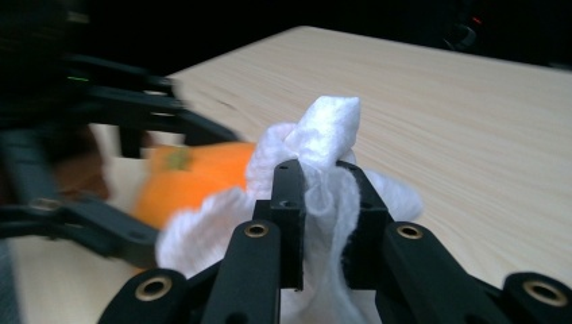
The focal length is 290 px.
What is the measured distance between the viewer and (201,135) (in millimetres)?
170

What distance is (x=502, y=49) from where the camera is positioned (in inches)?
61.26

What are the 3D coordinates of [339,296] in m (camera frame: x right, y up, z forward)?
(0.014, -0.035, 0.077)

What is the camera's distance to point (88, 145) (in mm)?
176

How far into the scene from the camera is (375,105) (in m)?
0.37

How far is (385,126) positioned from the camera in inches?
12.98

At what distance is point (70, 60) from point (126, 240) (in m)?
0.12

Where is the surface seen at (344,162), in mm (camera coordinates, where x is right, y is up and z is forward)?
(20, 0, 98)

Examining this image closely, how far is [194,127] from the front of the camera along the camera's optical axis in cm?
16.9

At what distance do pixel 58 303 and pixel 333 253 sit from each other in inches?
8.96

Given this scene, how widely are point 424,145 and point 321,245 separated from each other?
0.26 m

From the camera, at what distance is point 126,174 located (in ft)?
1.03

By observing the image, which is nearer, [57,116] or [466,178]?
[57,116]

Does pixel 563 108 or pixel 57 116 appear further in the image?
pixel 563 108

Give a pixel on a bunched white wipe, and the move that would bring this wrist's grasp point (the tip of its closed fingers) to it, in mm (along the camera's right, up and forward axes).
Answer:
[324, 145], offset (4, 12, -16)

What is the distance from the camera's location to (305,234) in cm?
8.1

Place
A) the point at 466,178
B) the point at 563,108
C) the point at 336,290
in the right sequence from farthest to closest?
the point at 563,108 > the point at 466,178 > the point at 336,290

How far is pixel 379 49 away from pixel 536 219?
0.39 meters
